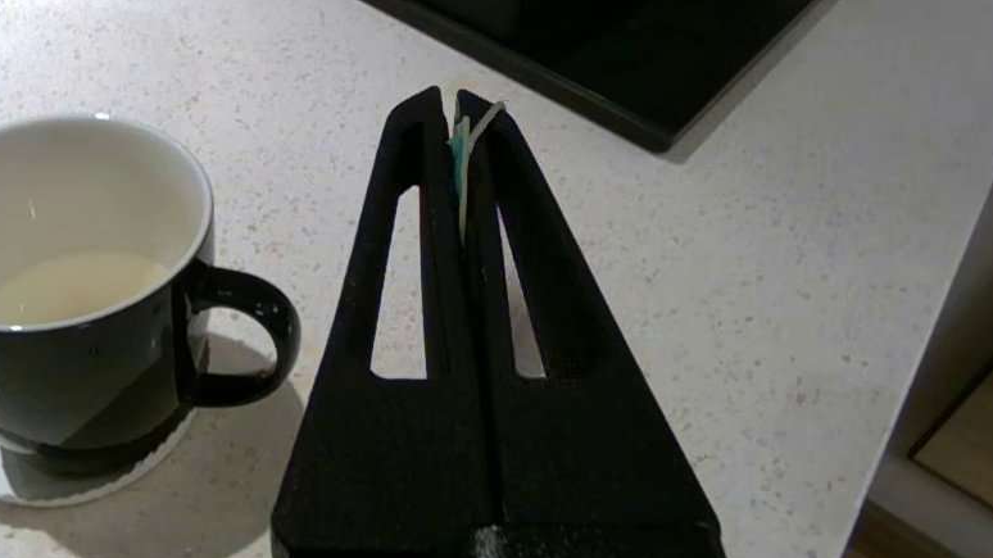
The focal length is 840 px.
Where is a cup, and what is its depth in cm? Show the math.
Location: (48, 246)
Opposite edges: (5, 127), (162, 439)
Span in the image = √((162 - 5)² + (439 - 127)²) = 349 px
True span ≈ 11.1 cm
Depth = focal length × true span / span in the image = 840 × 11.1 / 349 = 26.7 cm
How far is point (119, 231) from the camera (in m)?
0.274
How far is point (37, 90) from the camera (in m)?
0.429
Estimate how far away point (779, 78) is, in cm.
51.1
